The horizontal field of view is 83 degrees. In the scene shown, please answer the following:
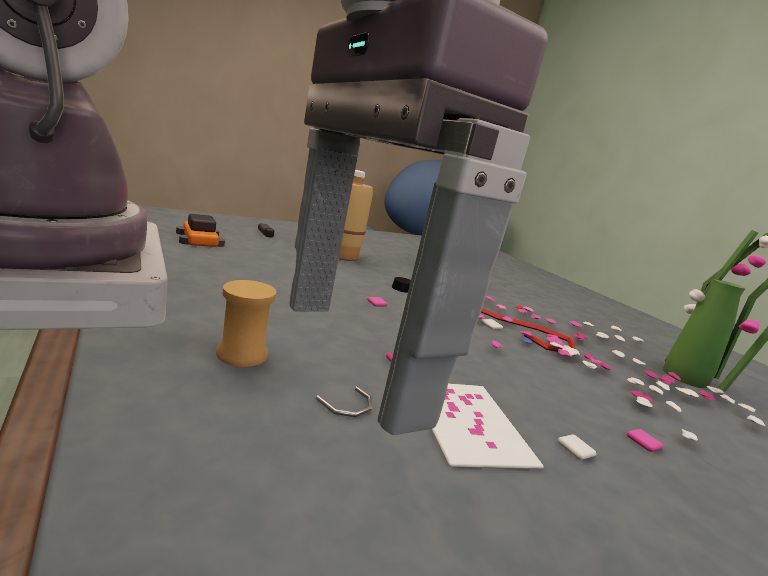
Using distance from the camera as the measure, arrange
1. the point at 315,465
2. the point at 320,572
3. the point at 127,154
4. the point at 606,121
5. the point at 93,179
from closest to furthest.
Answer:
the point at 93,179 → the point at 320,572 → the point at 315,465 → the point at 127,154 → the point at 606,121

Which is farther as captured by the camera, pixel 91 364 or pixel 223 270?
pixel 223 270

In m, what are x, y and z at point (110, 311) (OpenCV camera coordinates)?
(-0.156, 0.013, 0.249)

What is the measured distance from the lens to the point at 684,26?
8.258 feet

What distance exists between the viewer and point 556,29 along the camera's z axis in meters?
3.27

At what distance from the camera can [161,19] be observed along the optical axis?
2322 mm

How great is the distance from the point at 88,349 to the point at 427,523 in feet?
1.75

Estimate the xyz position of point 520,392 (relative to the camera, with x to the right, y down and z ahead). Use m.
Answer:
(0.248, 0.190, 0.792)

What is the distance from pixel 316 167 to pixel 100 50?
133 mm

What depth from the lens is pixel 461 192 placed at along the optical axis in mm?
137

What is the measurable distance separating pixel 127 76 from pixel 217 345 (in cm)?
231.3

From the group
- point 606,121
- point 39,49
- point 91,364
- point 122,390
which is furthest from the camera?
point 606,121

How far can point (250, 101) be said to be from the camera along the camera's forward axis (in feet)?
8.75

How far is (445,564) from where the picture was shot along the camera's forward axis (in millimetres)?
421

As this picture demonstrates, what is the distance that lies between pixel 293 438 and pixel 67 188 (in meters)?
0.40

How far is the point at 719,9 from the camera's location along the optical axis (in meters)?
2.37

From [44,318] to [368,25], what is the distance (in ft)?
0.73

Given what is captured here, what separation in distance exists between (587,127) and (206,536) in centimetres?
335.3

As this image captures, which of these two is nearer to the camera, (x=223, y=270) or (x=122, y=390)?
(x=122, y=390)

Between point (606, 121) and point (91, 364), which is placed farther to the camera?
point (606, 121)

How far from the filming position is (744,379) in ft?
3.67

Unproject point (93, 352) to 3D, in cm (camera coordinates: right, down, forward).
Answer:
(-42.1, 9.3, 63.1)

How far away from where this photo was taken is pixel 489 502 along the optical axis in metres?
0.51
